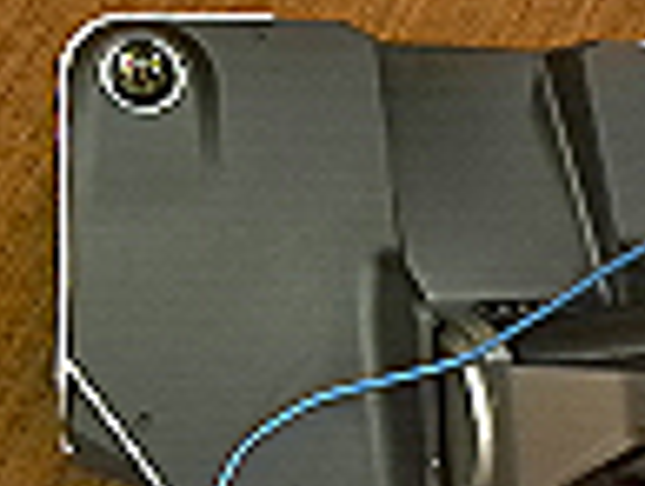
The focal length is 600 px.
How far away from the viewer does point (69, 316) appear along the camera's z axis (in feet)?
1.307

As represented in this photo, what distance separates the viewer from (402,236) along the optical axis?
1.453ft

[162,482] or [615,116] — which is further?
[615,116]

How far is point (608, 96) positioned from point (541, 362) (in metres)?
0.312

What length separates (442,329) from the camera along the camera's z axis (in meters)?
0.382

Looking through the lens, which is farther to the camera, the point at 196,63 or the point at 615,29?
the point at 615,29

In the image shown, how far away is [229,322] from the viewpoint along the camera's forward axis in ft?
1.336

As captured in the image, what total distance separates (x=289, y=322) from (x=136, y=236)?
11.7 centimetres

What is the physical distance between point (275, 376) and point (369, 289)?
0.087m

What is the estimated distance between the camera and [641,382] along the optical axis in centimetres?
24.4

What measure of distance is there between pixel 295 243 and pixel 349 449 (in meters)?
0.145

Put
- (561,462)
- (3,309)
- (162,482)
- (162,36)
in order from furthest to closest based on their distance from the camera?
1. (3,309)
2. (162,36)
3. (162,482)
4. (561,462)

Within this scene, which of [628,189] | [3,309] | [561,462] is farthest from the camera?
[3,309]

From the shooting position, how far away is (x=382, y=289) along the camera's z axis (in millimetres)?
419

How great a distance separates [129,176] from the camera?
424 millimetres

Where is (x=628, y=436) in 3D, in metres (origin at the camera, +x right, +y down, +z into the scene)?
(0.134, 0.085, 0.251)

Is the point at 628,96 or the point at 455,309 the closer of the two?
the point at 455,309

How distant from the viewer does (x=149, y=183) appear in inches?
16.74

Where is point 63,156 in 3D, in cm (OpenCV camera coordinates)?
(-17.1, -5.7, 42.3)

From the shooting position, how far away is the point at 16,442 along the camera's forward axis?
0.653m

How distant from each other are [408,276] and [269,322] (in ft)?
0.337

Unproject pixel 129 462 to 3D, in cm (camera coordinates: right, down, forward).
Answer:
(-12.0, 13.8, 38.5)

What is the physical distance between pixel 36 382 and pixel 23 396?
0.063 ft
